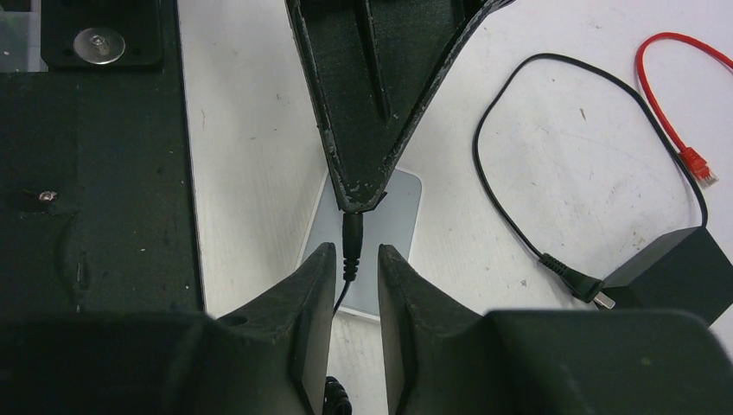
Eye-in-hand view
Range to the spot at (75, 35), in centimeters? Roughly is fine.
25 cm, roughly.
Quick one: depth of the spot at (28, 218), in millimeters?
Maybe 212 mm.
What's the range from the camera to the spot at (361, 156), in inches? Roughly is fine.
Its depth is about 5 in.
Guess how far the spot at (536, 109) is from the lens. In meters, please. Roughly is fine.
It's about 0.34 m away.
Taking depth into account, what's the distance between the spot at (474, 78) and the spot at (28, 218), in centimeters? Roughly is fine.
It's about 34 cm.
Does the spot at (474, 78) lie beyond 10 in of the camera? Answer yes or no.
Yes
